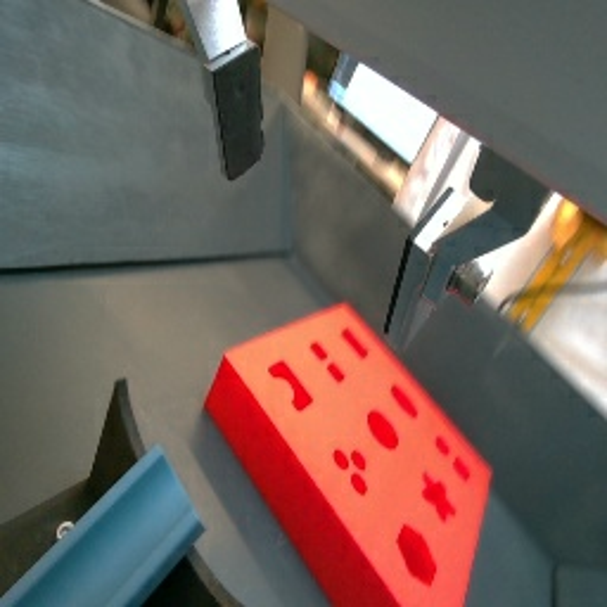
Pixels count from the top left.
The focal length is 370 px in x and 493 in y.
Query: Measure how far the fixture at (114, 427) and the board at (359, 439) are from each other.
Result: 20.5 centimeters.
Query: Measure how far pixel (363, 96) and pixel (39, 81) are from each other.
Result: 163.4 centimeters.
Query: Measure how far pixel (363, 473) and pixel (231, 304) are from each other.
Result: 22.6 centimeters.
Query: Measure how far pixel (352, 518) and pixel (143, 392) are from each other.
Result: 18.4 centimeters.
Query: Give me the depth of the board at (359, 439).
Result: 33.3 centimeters.
Query: Which lies at a shorter distance from the camera: pixel (363, 96) or the fixture at (114, 427)?
Result: The fixture at (114, 427).
Query: Say the depth of pixel (352, 518).
Result: 27.0 centimeters.
Query: Find how much deeper pixel (231, 304) is than pixel (39, 81) in this image.
Result: 11.9 centimeters.
